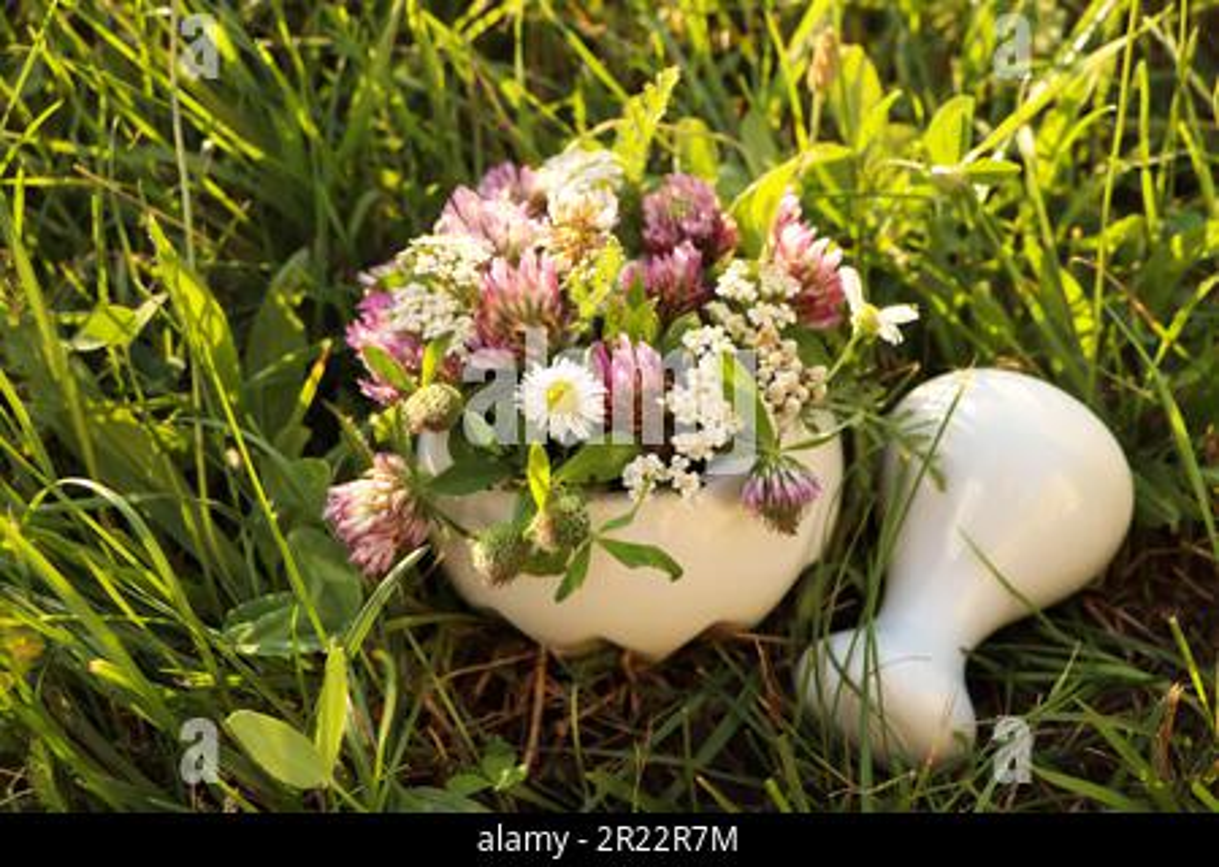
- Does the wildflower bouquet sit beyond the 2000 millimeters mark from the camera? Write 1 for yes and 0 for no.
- 0
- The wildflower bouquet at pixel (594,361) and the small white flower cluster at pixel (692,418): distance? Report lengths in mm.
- ~28 millimeters.
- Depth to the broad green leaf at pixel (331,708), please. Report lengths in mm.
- ~677 millimeters.
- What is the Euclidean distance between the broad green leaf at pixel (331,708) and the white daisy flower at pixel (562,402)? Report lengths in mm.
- ~91 millimeters.
